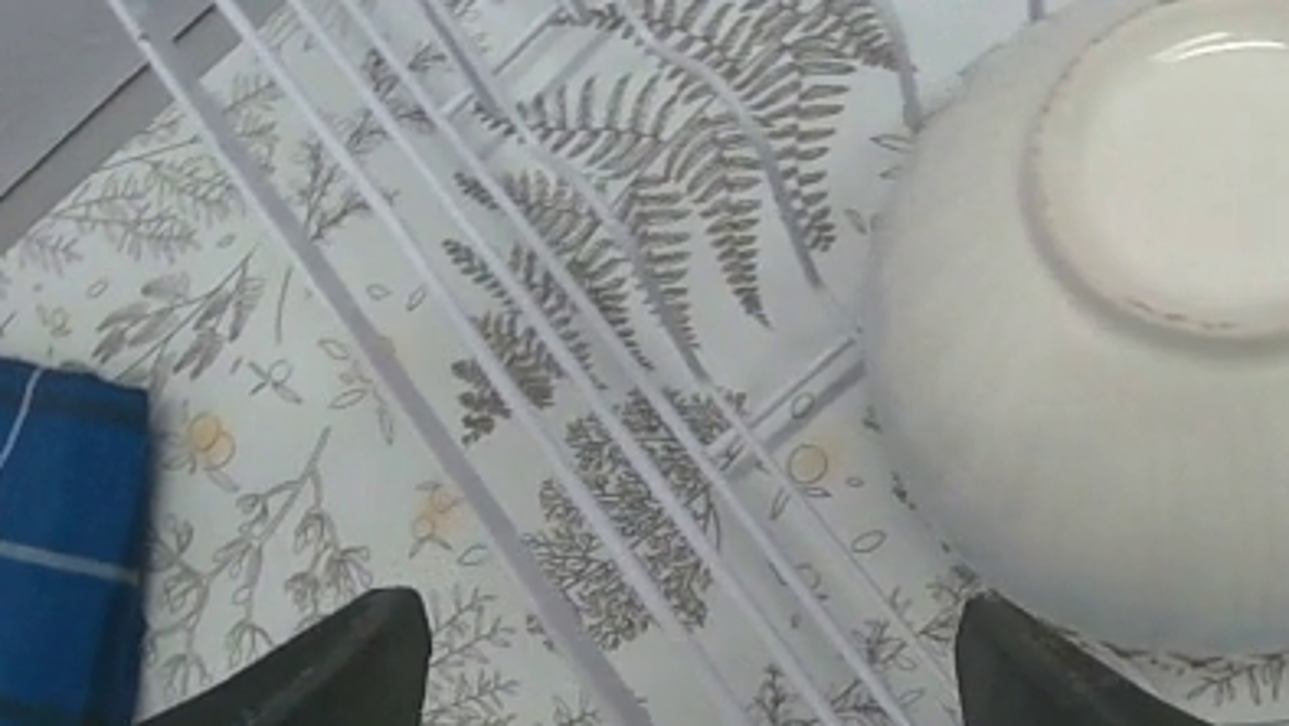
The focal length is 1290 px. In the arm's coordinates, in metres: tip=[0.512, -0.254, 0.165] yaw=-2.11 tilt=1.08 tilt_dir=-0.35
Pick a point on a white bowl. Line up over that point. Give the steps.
White bowl: pixel (1235, 315)
Where the gripper would land: (908, 655)
Offset right in the image ≈ 0.063 m
Offset up in the image ≈ 0.042 m
Image right, in the arm's axes = (cos(yaw), sin(yaw)) = (cos(-2.11), sin(-2.11)) = (-0.513, -0.858)
Image up, in the arm's axes = (-sin(yaw), cos(yaw)) = (0.858, -0.513)
Move = offset right × image right + offset up × image up = 0.063 × (-0.513, -0.858) + 0.042 × (0.858, -0.513) = (0.004, -0.076) m
New position = tip + move = (0.512, -0.254) + (0.004, -0.076) = (0.516, -0.330) m
Distance to move = √(0.004² + (-0.076)²) = 0.076 m
Lined up before moving (within 0.02 m)? 0.076 ≥ 0.02, so no
